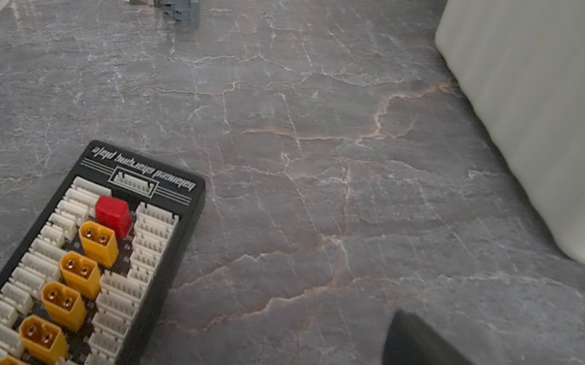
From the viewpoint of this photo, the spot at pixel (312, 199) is 25.1 centimeters away.
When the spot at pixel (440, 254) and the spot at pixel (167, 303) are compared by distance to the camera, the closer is the spot at pixel (167, 303).
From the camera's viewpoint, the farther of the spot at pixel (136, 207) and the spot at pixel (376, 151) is the spot at pixel (376, 151).
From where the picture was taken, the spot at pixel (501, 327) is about 23.2 centimeters away.
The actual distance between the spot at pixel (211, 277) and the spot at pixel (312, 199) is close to 6.8 centimeters.
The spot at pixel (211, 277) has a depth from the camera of 21.4 centimeters.
